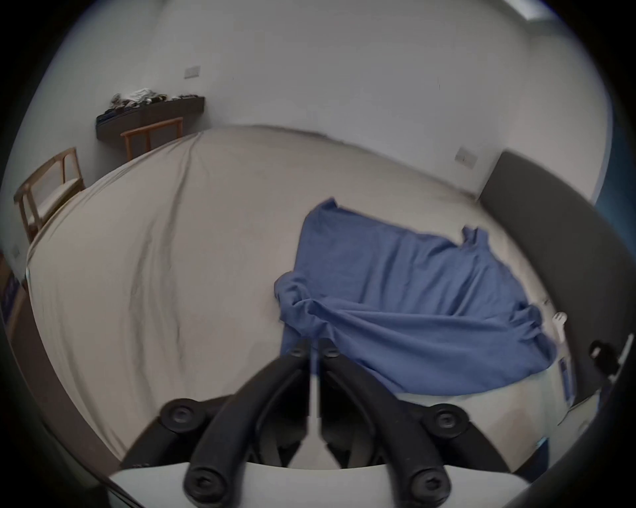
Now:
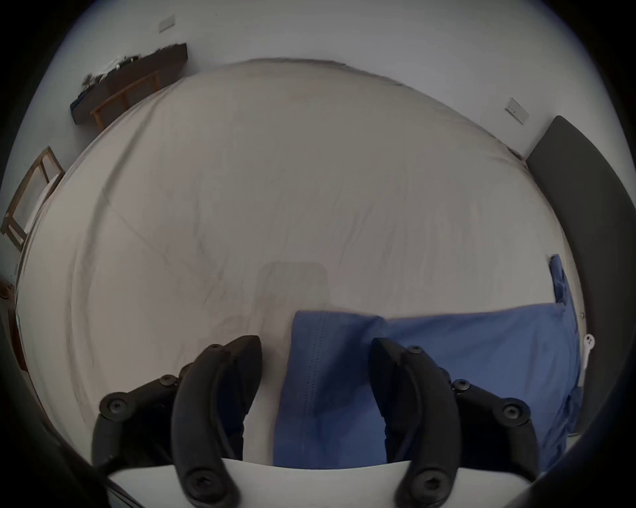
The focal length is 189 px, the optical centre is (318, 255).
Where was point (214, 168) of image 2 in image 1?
[252, 199]
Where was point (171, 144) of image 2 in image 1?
[218, 182]
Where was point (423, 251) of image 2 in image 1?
[354, 237]
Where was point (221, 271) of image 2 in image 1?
[262, 236]
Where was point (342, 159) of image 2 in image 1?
[316, 201]
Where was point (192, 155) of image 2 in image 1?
[236, 191]
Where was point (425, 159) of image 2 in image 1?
[366, 201]
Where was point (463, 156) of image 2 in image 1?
[400, 198]
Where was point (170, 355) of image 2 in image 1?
[233, 263]
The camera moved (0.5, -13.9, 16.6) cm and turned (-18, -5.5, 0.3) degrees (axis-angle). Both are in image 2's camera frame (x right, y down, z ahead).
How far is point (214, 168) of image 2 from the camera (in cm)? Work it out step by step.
Same point in image 1: (252, 199)
Lens distortion: too large to triangulate
Estimated depth ≈ 17.3 cm
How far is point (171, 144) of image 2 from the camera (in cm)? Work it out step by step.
Same point in image 1: (218, 182)
Lens distortion: too large to triangulate
Estimated depth ≈ 19.4 cm
